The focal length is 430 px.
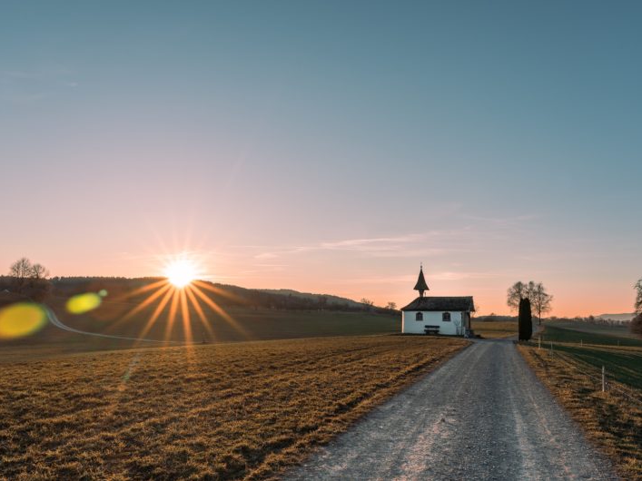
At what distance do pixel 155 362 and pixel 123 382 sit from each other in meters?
6.83

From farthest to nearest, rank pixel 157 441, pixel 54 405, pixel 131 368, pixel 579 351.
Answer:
pixel 579 351 > pixel 131 368 > pixel 54 405 > pixel 157 441

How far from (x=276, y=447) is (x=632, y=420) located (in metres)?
11.4

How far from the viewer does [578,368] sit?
86.6 feet

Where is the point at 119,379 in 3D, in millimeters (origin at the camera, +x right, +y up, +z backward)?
(-9087, -6308, -19225)

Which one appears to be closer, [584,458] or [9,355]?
[584,458]

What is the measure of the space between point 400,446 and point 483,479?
256 centimetres

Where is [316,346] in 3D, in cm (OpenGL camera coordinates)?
(-41, -938, -3774)

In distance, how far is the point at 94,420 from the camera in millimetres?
12821

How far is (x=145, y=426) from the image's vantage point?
12.4m

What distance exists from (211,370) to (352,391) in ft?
27.8

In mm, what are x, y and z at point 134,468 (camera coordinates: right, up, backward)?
(-4077, -5012, -9342)

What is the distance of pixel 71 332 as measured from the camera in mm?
63898

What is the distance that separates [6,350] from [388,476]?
46.9 meters

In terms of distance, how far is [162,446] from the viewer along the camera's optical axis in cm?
1073

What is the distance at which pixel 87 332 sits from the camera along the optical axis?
67028 mm

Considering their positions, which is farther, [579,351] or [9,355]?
[579,351]

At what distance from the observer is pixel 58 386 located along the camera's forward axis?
17541mm

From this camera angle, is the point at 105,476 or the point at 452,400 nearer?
the point at 105,476

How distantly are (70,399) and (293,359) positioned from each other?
1418 cm

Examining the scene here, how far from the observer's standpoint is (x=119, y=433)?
11620mm

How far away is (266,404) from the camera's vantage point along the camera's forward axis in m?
15.2

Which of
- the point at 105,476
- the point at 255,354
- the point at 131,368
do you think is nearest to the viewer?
the point at 105,476
